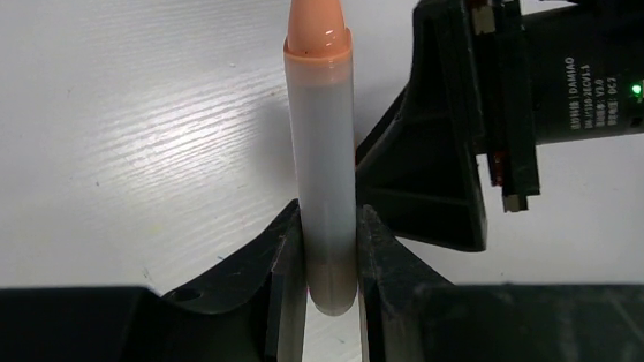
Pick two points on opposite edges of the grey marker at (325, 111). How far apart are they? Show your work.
True span ≈ 1.4 cm
Edges: (290, 113), (353, 110)
Span in the image = √((353 - 290)² + (113 - 110)²) = 63 px
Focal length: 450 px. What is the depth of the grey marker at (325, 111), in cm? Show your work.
Distance from the camera = focal length · true span / span in the image = 450 · 1.4 / 63 = 10.0 cm
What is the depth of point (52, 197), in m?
0.202
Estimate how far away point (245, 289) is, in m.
0.077
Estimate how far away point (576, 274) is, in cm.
32.4
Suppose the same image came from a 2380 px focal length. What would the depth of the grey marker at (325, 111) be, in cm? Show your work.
Distance from the camera = focal length · true span / span in the image = 2380 · 1.4 / 63 = 52.9 cm
